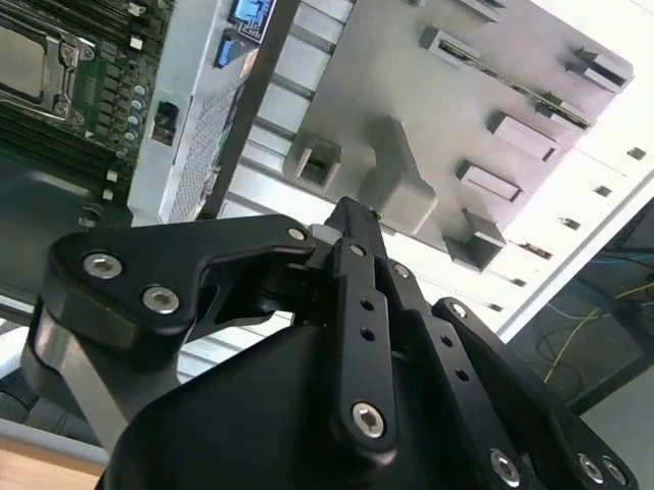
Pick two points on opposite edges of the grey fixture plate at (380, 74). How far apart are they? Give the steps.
Physical size ≈ 21.2 cm
Opposite edges: (333, 57), (559, 159)
Size in the image = √((559 − 333)² + (159 − 57)²) = 248 px
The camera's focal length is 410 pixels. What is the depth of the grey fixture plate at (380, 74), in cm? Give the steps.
Depth = focal length × physical size ÷ size in the image = 410 × 21.2 ÷ 248 = 35.0 cm
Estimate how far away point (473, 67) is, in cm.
31.3
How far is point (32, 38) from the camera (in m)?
0.301
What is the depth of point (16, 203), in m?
0.324
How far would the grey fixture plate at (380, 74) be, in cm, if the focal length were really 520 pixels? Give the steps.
Depth = focal length × physical size ÷ size in the image = 520 × 21.2 ÷ 248 = 44.5 cm
